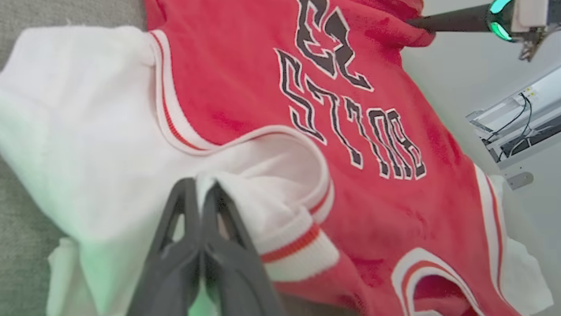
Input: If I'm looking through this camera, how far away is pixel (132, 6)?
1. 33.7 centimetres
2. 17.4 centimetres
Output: 2.
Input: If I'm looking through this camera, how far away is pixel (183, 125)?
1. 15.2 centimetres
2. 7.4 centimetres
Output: 1.
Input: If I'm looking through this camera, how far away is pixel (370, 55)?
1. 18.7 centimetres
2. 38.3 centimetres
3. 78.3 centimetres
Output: 2.
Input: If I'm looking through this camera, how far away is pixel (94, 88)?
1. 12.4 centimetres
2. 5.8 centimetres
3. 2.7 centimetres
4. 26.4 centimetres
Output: 1.
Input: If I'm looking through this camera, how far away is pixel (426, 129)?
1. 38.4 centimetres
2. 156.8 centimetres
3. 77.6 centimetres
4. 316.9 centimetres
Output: 1.
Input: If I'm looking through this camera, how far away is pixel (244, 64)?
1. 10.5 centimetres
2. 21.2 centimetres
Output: 2.
